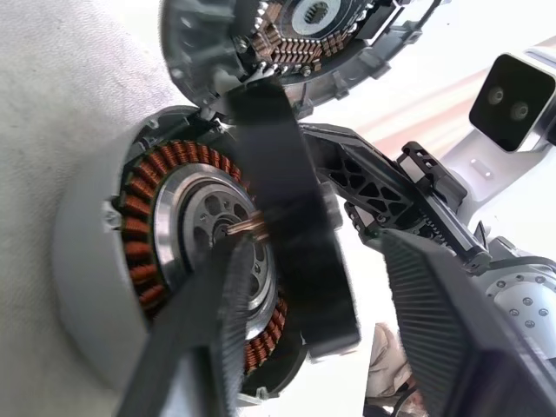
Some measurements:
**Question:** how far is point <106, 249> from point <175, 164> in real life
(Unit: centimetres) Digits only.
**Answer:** 3.0

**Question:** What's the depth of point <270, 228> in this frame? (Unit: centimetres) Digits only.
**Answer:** 9.0

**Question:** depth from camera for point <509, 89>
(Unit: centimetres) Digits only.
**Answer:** 13.4

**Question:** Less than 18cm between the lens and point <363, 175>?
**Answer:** yes

